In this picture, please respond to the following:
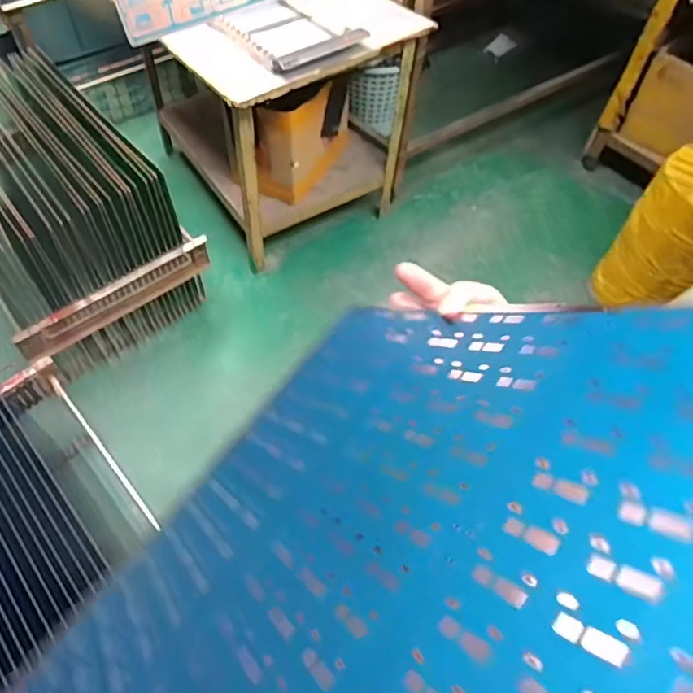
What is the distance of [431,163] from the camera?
5.180ft

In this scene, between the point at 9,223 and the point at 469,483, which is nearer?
the point at 469,483

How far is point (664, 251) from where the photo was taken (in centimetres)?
111.2

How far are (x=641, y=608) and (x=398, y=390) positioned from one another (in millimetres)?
158

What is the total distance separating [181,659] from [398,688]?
0.398ft

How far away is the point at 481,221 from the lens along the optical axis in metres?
1.423

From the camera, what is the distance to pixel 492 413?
24.3 centimetres

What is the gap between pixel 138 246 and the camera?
985 millimetres

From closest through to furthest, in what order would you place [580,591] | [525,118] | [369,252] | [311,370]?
[580,591] < [311,370] < [369,252] < [525,118]

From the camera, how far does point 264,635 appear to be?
23.3cm

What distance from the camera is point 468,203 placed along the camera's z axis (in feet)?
4.708

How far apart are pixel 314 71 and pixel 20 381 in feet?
2.395

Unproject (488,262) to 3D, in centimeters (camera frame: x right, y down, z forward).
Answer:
(34.6, -21.5, 140.0)

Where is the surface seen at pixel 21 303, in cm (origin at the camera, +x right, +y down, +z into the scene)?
(-57.8, -7.7, 91.4)

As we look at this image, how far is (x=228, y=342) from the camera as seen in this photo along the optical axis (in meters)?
1.252

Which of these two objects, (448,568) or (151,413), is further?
(151,413)

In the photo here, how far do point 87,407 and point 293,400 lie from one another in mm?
879

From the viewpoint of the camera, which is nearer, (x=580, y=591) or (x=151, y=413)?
(x=580, y=591)

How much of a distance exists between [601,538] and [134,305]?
1.028 meters

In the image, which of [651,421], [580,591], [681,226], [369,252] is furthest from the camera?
[369,252]

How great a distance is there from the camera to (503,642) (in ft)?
0.567

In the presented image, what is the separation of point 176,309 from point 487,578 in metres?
1.097

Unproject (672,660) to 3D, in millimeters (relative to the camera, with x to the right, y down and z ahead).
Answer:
(76, 73, 145)
